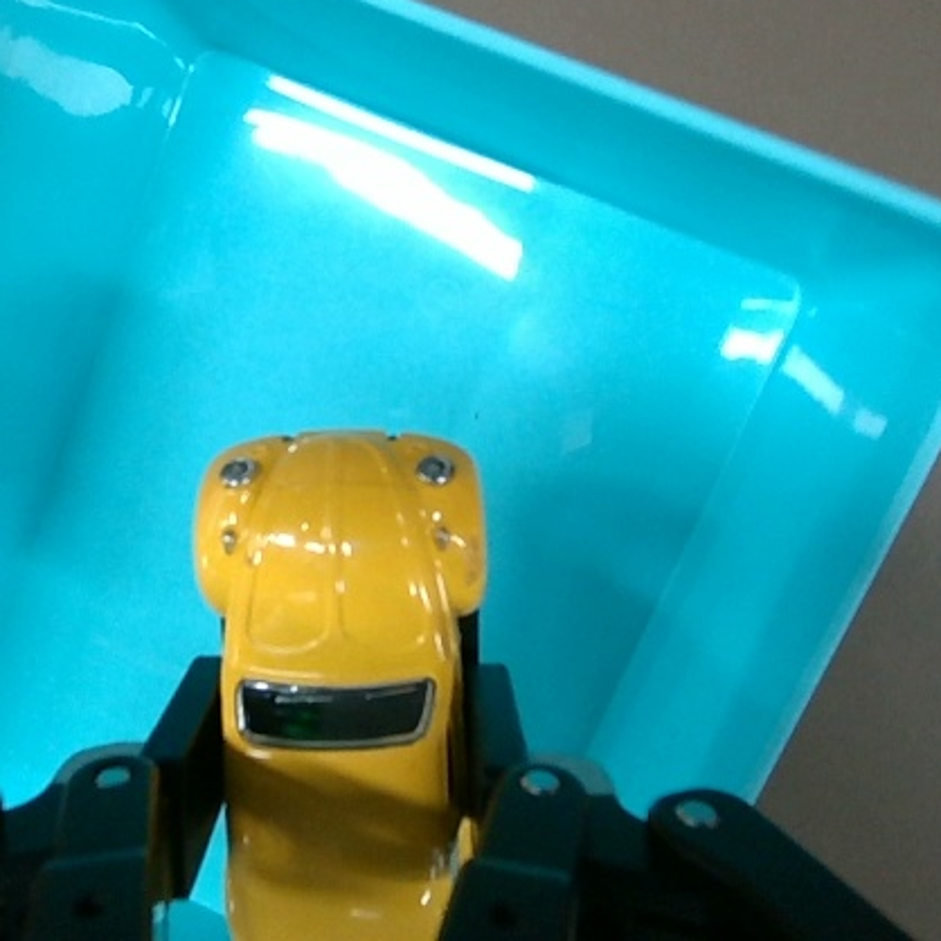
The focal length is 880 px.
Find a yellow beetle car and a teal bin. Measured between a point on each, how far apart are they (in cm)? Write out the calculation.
Yellow beetle car: at (338, 536), depth ~ 13.2 cm
Teal bin: at (244, 192), depth ~ 29.9 cm
Offset in the image plane ~ 10.4 cm
Depth offset = 29.9 - 13.2 = 16.7 cm
Total distance = sqrt(offset in the image plane**2 + depth offset**2) = sqrt(10.4**2 + 16.7**2) = 19.7 cm
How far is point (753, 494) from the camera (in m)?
0.270
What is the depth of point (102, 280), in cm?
28.6
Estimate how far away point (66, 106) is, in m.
0.238
